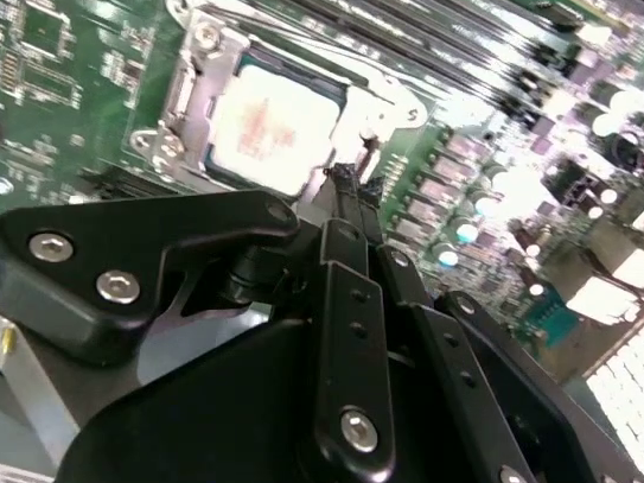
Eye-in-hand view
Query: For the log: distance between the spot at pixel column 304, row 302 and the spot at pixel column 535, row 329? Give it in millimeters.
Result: About 178 mm
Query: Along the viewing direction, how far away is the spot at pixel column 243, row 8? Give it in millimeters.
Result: About 162 mm
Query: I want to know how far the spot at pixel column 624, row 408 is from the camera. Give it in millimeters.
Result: About 186 mm
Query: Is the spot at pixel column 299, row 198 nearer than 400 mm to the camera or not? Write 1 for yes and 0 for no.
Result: 1
